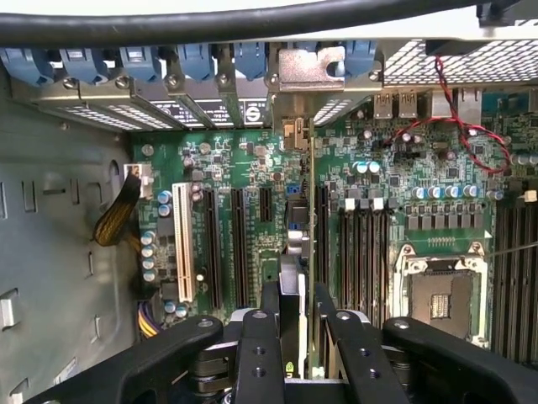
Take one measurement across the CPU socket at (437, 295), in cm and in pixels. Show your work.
Real size ~ 7.7 cm
Endpoints: (392, 295), (487, 295)
Size in the image = 487 - 392 = 95 px
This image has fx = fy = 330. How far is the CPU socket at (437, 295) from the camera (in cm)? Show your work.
Depth = focal length * real size / size in the image = 330 * 7.7 / 95 = 26.7 cm
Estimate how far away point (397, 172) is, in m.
0.250
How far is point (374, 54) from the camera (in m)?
0.121
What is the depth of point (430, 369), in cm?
9.3
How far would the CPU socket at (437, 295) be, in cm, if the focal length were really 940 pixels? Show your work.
Depth = focal length * real size / size in the image = 940 * 7.7 / 95 = 76.2 cm
